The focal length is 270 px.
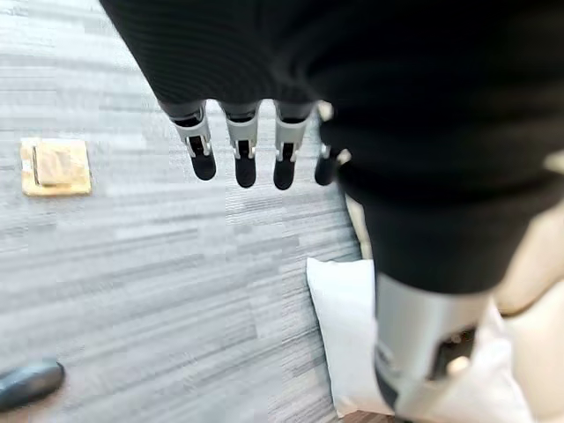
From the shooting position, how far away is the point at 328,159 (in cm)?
15.4

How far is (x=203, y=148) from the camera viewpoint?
0.526 ft

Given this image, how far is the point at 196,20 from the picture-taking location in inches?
2.46

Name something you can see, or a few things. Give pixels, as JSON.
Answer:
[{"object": "white cushion", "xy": [348, 335]}, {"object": "brass floor plate", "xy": [54, 166]}]

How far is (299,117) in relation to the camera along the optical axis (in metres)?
0.12

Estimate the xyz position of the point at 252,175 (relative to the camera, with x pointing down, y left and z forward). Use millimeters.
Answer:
(-37, 25, 196)

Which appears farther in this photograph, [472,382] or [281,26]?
[472,382]

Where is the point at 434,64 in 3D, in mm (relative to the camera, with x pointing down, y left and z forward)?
(-27, -24, 45)

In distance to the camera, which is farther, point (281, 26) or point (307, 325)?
point (307, 325)

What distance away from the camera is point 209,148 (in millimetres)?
163

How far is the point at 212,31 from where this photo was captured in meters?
0.06

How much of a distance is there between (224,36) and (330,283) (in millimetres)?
674

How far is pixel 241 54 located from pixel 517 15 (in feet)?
0.19

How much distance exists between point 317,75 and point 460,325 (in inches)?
2.65

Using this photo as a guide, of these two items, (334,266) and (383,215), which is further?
(334,266)

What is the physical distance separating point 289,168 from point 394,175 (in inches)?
5.15

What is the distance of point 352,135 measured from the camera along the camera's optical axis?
2.38 inches

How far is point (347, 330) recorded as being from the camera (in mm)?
666
